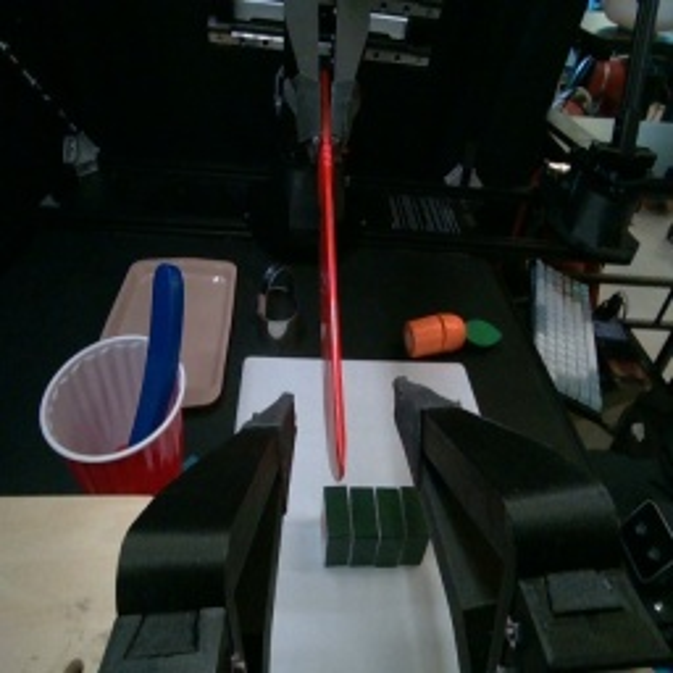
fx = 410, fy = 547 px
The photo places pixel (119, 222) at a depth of 0.675 m.
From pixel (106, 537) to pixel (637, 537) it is 0.461 m.
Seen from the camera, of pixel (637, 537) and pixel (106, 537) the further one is pixel (637, 537).
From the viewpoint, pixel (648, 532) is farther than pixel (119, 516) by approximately 0.140 m.
